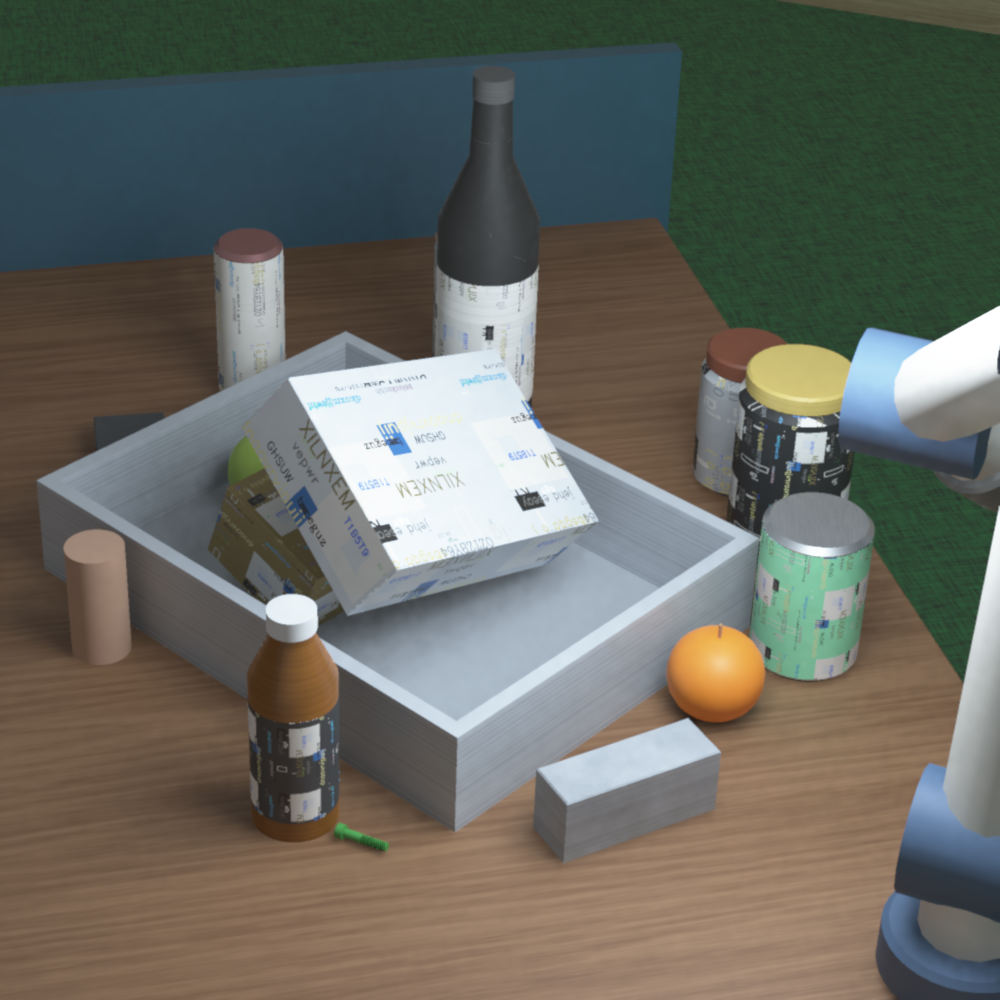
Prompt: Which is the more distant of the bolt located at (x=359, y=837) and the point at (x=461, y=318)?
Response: The point at (x=461, y=318)

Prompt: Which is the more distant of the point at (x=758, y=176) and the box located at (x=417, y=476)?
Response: The point at (x=758, y=176)

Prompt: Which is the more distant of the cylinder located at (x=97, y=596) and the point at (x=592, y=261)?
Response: The point at (x=592, y=261)

